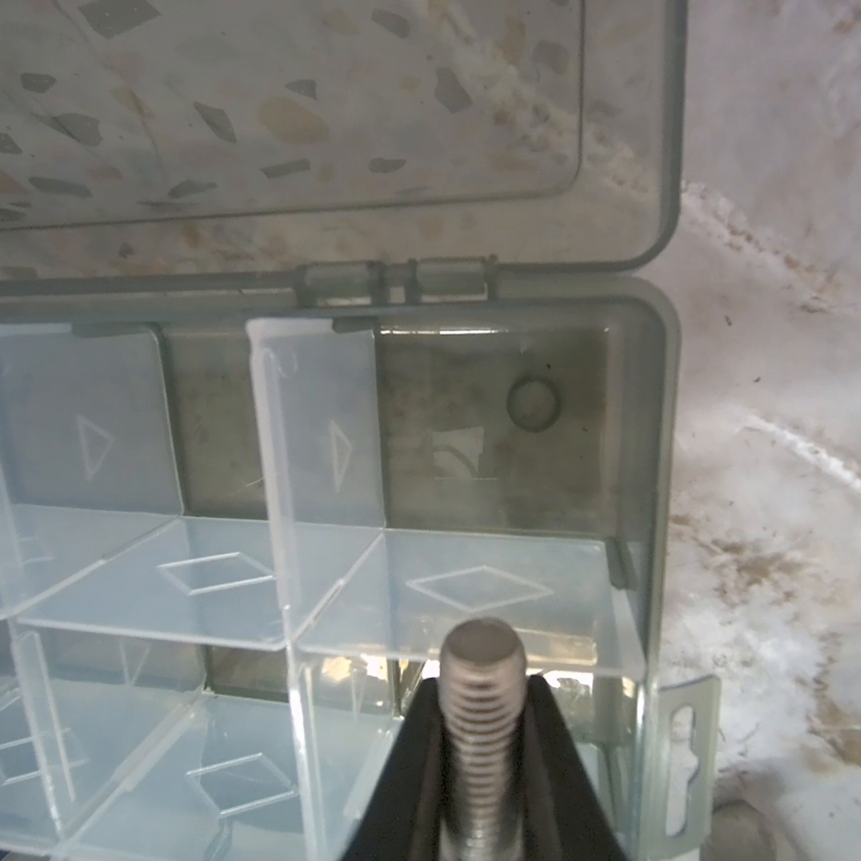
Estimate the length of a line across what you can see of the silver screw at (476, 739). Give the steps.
Actual size ≈ 1.2 cm
Opposite edges: (446, 739), (519, 739)
Size in pixels = 519 - 446 = 73 px
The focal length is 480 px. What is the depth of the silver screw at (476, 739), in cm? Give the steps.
Distance from the camera = focal length · actual size / size in pixels = 480 · 1.2 / 73 = 7.9 cm
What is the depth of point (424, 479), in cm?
14.9
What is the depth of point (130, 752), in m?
0.154
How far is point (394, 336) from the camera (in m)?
0.142
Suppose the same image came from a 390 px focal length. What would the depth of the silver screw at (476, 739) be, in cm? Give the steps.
Distance from the camera = focal length · actual size / size in pixels = 390 · 1.2 / 73 = 6.4 cm
